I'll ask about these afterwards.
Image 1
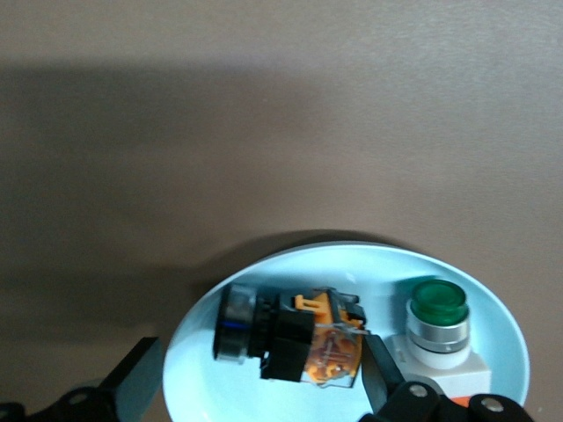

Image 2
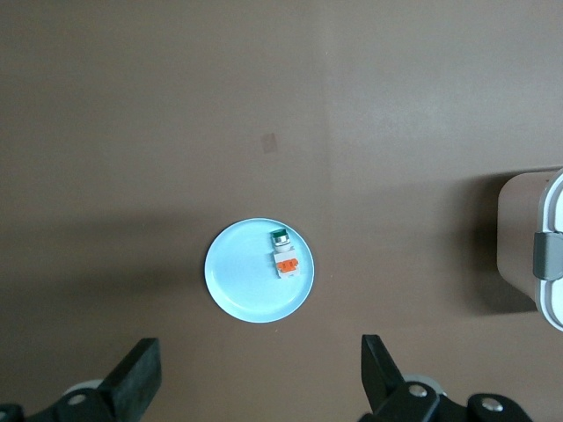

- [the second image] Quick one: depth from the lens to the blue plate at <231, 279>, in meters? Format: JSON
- {"value_m": 0.588}
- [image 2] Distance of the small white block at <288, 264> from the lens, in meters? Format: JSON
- {"value_m": 0.559}
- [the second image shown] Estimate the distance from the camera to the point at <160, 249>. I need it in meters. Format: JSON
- {"value_m": 0.581}
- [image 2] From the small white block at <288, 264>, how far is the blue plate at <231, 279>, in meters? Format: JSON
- {"value_m": 0.107}
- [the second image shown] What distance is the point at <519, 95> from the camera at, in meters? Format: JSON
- {"value_m": 0.557}
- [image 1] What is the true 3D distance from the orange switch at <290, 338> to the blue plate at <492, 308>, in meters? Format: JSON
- {"value_m": 0.093}
